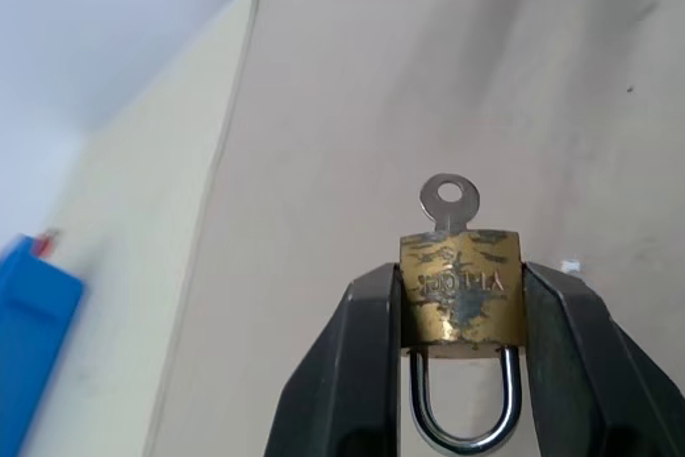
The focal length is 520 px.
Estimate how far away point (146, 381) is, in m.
0.31
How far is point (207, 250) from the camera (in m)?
0.34
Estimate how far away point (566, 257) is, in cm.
15.2
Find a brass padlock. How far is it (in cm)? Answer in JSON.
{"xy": [462, 275], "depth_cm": 8.8}
